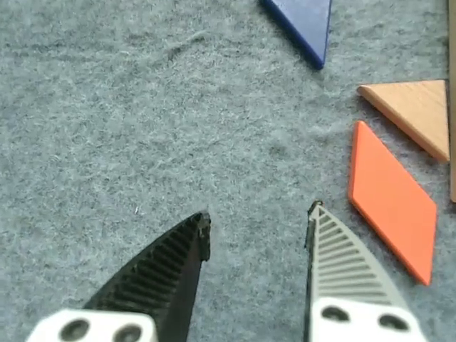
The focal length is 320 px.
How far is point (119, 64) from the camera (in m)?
0.16
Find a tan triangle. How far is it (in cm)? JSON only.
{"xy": [413, 110], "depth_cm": 13.5}
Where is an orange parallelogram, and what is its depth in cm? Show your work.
Location: (391, 196)
Edges: (369, 223), (417, 183)
Apparent span = √((417 − 369)² + (223 − 183)²) = 62 px
Actual span ≈ 2.6 cm
Depth = focal length × actual span ÷ apparent span = 320 × 2.6 ÷ 62 = 13.4 cm
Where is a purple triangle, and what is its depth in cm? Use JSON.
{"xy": [303, 21], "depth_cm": 14.2}
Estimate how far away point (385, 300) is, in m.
0.08
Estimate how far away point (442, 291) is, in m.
0.14
